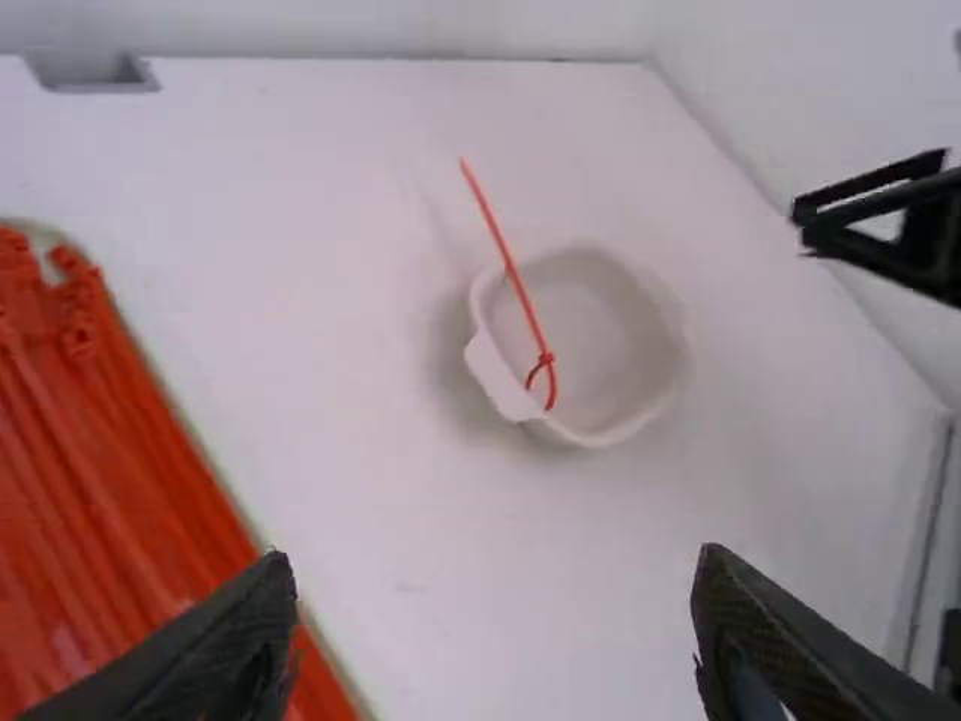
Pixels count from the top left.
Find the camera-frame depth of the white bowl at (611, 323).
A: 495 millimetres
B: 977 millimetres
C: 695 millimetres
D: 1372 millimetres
A
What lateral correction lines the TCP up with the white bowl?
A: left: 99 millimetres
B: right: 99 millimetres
B
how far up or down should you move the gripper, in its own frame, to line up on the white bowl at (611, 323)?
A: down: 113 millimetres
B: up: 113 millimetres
A
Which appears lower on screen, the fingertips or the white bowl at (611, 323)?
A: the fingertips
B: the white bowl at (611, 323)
A
